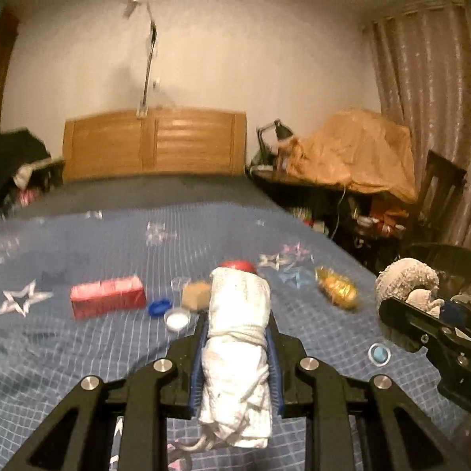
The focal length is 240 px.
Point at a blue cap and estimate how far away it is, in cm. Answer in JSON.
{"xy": [160, 308], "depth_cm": 36.3}
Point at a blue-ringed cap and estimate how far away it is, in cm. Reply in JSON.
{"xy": [379, 353], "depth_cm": 28.1}
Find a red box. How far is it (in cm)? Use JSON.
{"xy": [108, 296], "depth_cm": 34.8}
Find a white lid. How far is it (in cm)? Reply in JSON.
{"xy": [178, 319], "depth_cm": 35.9}
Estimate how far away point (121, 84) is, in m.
1.340
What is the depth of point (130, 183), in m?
1.362
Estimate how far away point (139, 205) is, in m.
0.965
